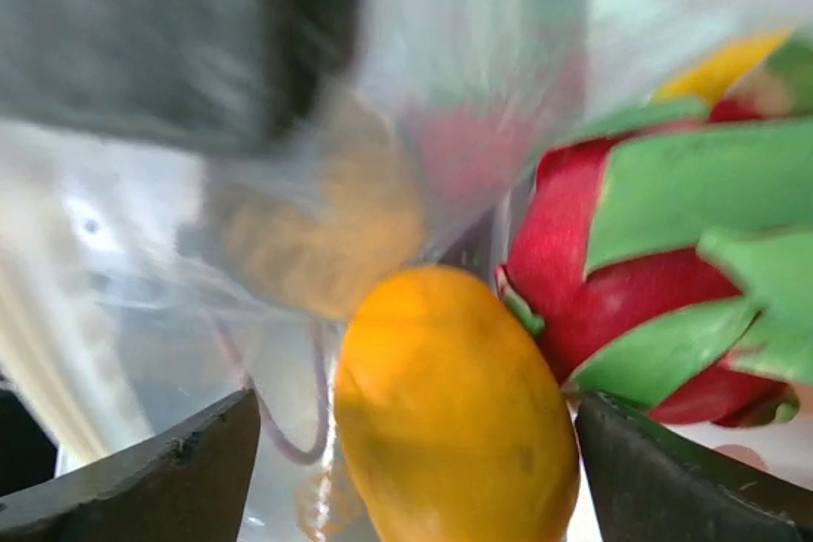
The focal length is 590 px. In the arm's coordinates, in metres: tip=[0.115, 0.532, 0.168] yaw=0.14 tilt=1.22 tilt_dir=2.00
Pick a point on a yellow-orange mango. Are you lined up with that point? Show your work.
Yellow-orange mango: at (453, 435)
Where the gripper would land if lowered straight down: (412, 395)
Gap right in the image ≈ 0.015 m
Gap up in the image ≈ -0.010 m
Image right, in the arm's axes = (cos(yaw), sin(yaw)) = (cos(0.14), sin(0.14)) = (0.990, 0.140)
Image up, in the arm's axes = (-sin(yaw), cos(yaw)) = (-0.140, 0.990)
Move = gap right × image right + gap up × image up = 0.015 × (0.990, 0.140) + (-0.010) × (-0.140, 0.990) = (0.016, -0.008) m
Goal = tip + move = (0.115, 0.532) + (0.016, -0.008) = (0.131, 0.524) m
Distance to move = √(0.016² + (-0.008)²) = 0.018 m
Lined up (within 0.02 m)? 0.018 < 0.02, so yes
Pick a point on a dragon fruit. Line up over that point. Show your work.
Dragon fruit: at (684, 256)
Where the gripper would land if lowered straight down: (412, 395)
Gap right in the image ≈ 0.065 m
Gap up in the image ≈ 0.026 m
Image right, in the arm's axes = (cos(yaw), sin(yaw)) = (cos(0.14), sin(0.14)) = (0.990, 0.140)
Image up, in the arm's axes = (-sin(yaw), cos(yaw)) = (-0.140, 0.990)
Move = gap right × image right + gap up × image up = 0.065 × (0.990, 0.140) + 0.026 × (-0.140, 0.990) = (0.061, 0.035) m
Goal = tip + move = (0.115, 0.532) + (0.061, 0.035) = (0.176, 0.567) m
Distance to move = √(0.061² + 0.035²) = 0.070 m
Already lined up (within 0.02 m)? 0.070 ≥ 0.02, so no
